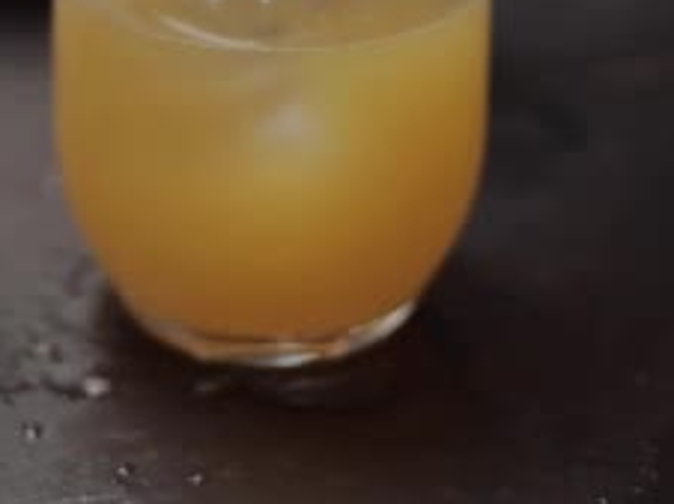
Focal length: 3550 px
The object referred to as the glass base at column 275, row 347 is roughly 1.7 in long.
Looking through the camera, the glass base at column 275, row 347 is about 22.9 in away.
